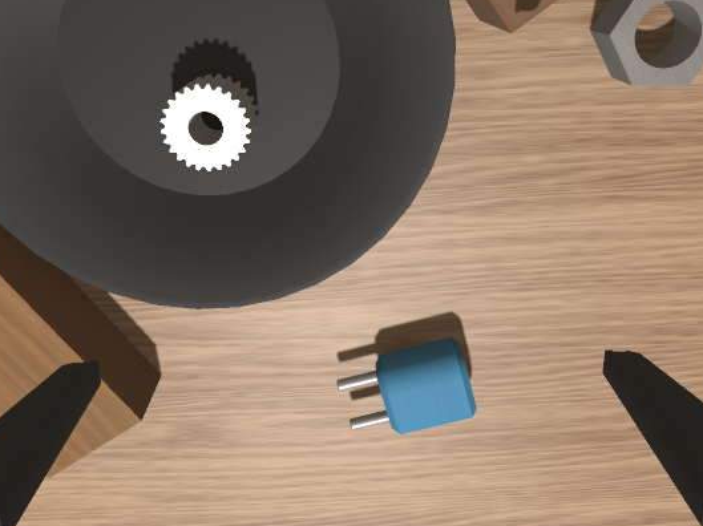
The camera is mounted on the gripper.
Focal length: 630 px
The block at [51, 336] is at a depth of 21.6 centimeters.
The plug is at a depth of 23.3 centimeters.
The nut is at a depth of 20.7 centimeters.
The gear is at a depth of 20.6 centimeters.
